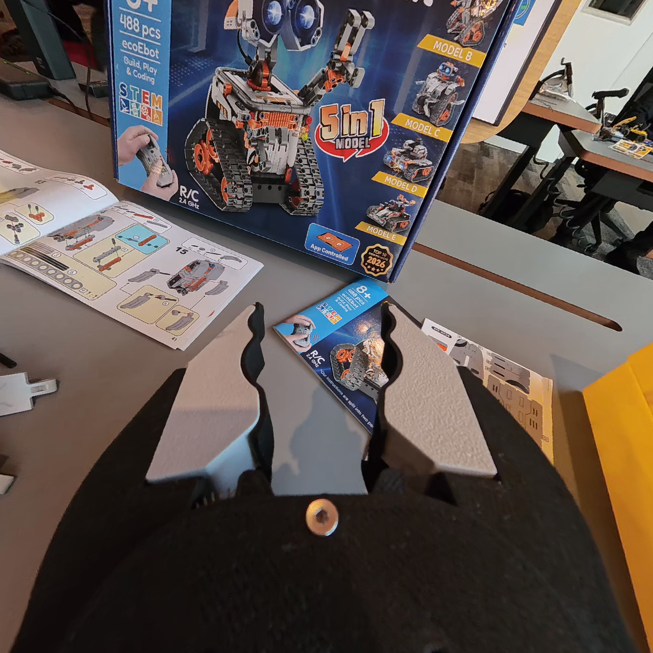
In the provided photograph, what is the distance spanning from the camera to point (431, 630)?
0.038 m

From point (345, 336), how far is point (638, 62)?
185.61 inches

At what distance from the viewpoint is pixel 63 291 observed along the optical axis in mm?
222

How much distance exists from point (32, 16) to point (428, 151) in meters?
0.676

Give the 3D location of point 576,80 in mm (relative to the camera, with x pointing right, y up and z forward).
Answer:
(2625, 2586, 2875)

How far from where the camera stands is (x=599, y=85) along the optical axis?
2.872m

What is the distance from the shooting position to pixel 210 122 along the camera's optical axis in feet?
0.825

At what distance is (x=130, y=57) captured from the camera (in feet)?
0.805

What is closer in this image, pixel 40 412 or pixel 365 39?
pixel 40 412

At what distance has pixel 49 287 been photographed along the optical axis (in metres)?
0.229

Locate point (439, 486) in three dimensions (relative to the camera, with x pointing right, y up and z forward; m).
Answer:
(0.025, -0.036, 0.062)

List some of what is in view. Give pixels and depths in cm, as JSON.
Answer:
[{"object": "large blue robot-kit box", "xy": [282, 123], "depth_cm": 23.8}, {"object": "open instruction manual", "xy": [123, 265], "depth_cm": 25.3}, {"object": "blue booklet", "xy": [339, 339], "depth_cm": 24.6}, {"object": "printed sheet", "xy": [505, 381], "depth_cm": 25.3}]

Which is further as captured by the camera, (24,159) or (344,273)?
(24,159)

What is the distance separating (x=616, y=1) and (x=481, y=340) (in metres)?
4.458

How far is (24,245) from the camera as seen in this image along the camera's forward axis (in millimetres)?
246

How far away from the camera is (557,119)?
1.060 meters

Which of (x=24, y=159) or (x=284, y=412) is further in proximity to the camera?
(x=24, y=159)

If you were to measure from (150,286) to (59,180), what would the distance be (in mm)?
179
